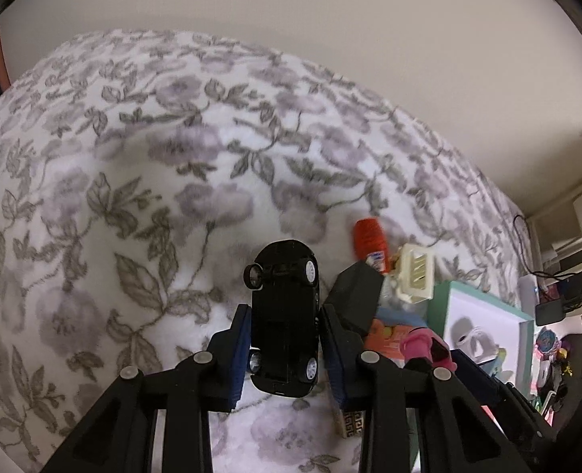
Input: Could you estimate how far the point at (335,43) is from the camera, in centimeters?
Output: 32.0 cm.
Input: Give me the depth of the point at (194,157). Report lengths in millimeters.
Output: 213 mm.
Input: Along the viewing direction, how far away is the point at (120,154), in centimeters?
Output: 19.1 cm.
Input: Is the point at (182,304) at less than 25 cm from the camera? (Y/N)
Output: Y.
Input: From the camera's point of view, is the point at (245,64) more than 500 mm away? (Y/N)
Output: N.
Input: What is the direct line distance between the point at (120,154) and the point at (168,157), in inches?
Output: 2.1 in.
